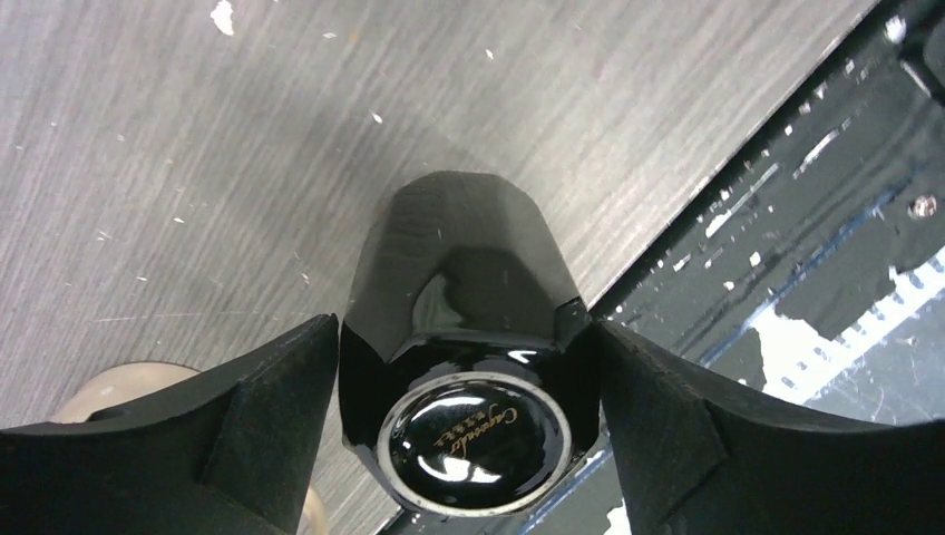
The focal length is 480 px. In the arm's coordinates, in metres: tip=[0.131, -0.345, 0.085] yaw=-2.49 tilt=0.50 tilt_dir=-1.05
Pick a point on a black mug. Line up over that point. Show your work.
Black mug: pixel (470, 390)
Going straight down, the gripper lands at: (464, 328)
Gap right in the picture ≈ -0.001 m
Gap up in the picture ≈ 0.006 m, ignoring height (the point only appears below the landing spot because of the viewpoint)
Picture right, in the arm's axes = (cos(yaw), sin(yaw)) = (cos(-2.49), sin(-2.49)) = (-0.795, -0.606)
Picture up, in the arm's axes = (-sin(yaw), cos(yaw)) = (0.606, -0.795)
Move = gap right × picture right + gap up × picture up = -0.001 × (-0.795, -0.606) + 0.006 × (0.606, -0.795) = (0.004, -0.004) m
Target = tip + move = (0.131, -0.345) + (0.004, -0.004) = (0.135, -0.349) m
Distance to move = √(0.004² + (-0.004)²) = 0.006 m
Lined up before the move (within 0.02 m)? 0.006 < 0.02, so yes
